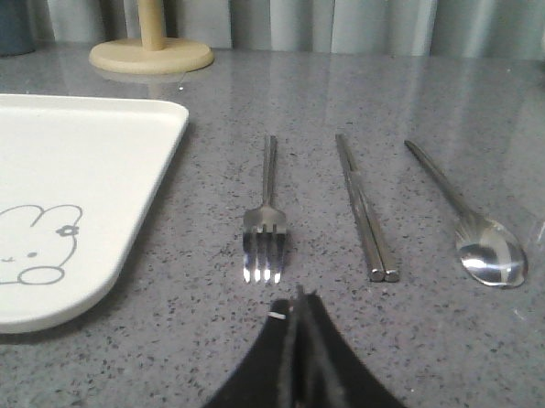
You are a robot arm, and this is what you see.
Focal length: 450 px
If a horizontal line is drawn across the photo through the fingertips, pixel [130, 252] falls above it.
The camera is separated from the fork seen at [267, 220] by 10 in.
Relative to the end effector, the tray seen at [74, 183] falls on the left.
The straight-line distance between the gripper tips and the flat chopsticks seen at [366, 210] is 7 in.
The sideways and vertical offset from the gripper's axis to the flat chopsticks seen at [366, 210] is 2 in right and 1 in down.
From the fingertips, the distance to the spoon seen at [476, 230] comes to 7 in.
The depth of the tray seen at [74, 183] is 12 in.
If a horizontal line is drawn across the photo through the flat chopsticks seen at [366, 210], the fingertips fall below it.
